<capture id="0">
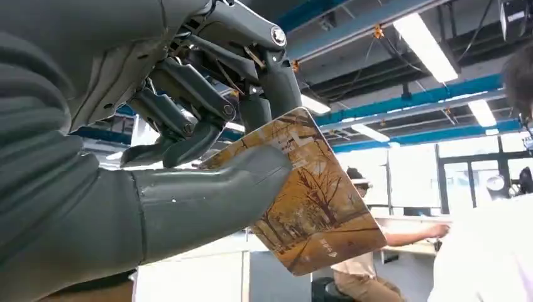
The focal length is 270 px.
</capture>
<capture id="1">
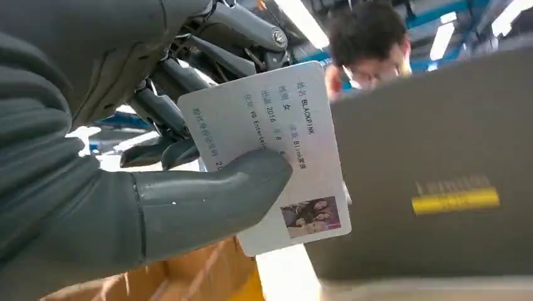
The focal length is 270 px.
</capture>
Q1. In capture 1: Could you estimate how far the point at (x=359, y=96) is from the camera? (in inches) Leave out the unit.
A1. 9.5

